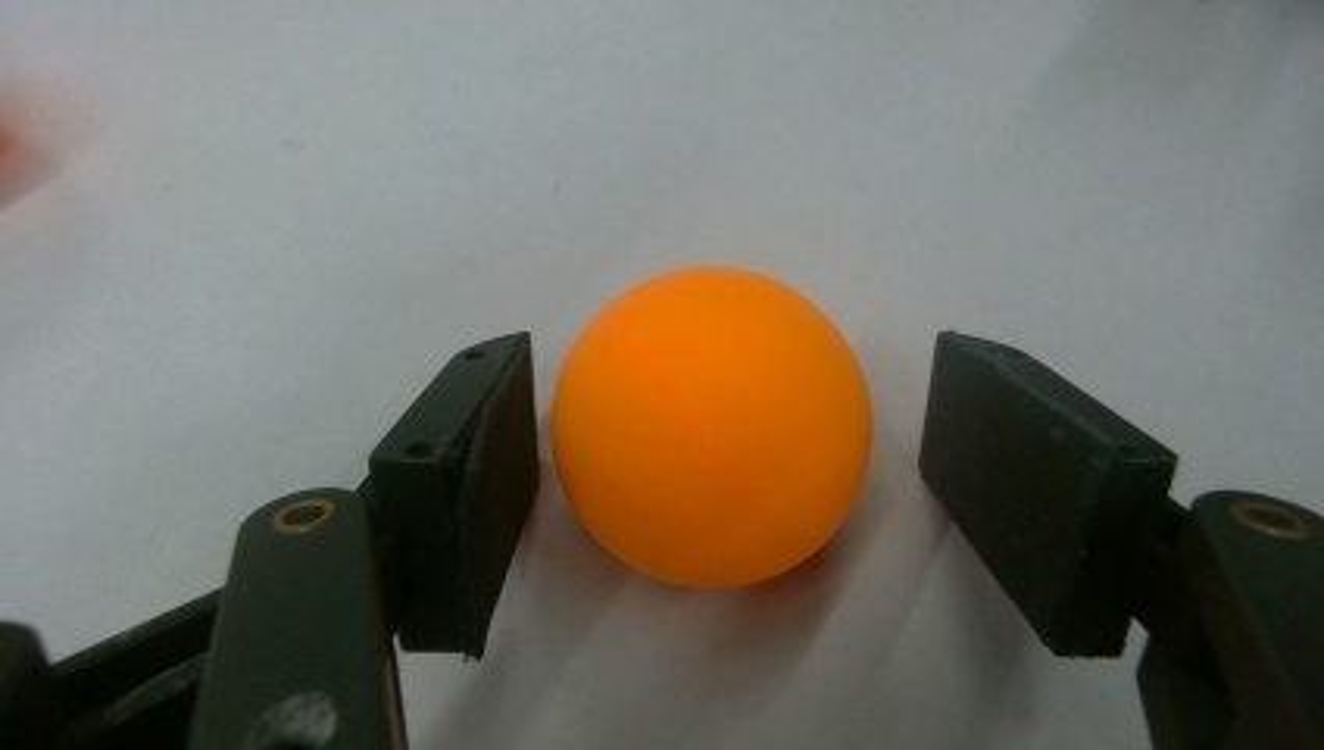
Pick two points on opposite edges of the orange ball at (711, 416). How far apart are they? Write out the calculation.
True size ≈ 3.6 cm
Edges: (711, 270), (711, 585)
Size in pixels = 585 − 270 = 315 px
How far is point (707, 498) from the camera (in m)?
0.070
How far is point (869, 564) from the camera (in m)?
0.098
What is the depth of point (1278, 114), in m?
0.142
